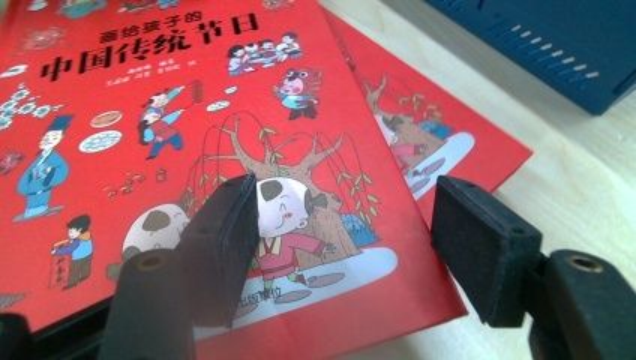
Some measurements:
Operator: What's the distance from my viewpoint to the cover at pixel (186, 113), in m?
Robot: Approximately 0.135 metres.
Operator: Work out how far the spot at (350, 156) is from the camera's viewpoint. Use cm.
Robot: Looks like 10.7 centimetres.
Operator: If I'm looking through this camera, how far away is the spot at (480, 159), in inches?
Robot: I'd estimate 4.7 inches.
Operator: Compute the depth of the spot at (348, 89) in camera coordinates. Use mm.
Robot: Maybe 128 millimetres.
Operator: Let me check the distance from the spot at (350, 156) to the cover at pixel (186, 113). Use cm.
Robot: Around 7.4 centimetres, point to point.
